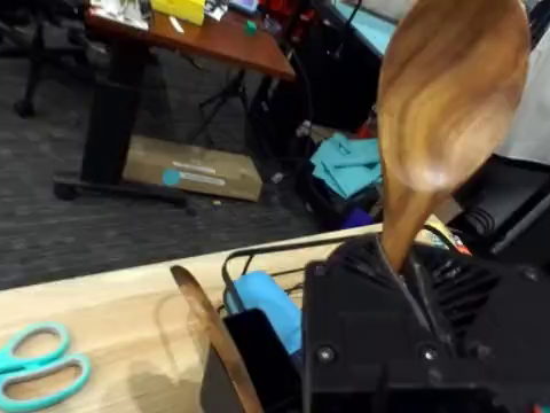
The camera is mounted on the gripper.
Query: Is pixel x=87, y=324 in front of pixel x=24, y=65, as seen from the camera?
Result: Yes
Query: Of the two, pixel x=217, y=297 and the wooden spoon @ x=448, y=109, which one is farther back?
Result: Pixel x=217, y=297
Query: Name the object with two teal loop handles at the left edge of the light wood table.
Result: Scissors
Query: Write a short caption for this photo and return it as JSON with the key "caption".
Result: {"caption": "A wooden utensil held by a black gripper above a light wood table in a cluttered workspace"}
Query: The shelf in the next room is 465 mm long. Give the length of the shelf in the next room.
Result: 465 mm
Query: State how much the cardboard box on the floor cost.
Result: Can't tell from the photo
